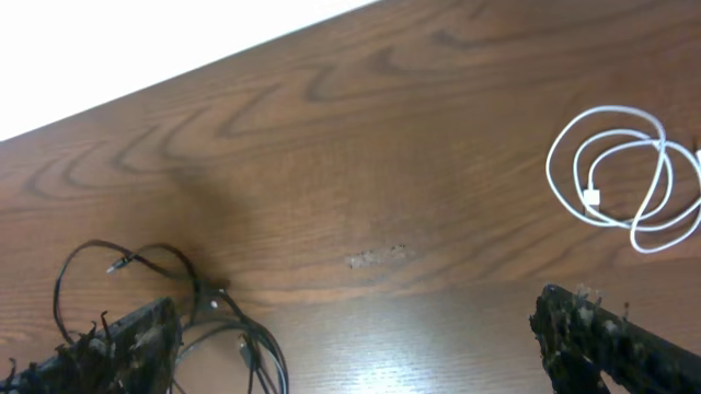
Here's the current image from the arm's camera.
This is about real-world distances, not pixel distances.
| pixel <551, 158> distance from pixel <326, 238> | 26 cm. |
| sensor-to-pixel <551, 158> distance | 37 cm. |
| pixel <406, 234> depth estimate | 40 cm. |
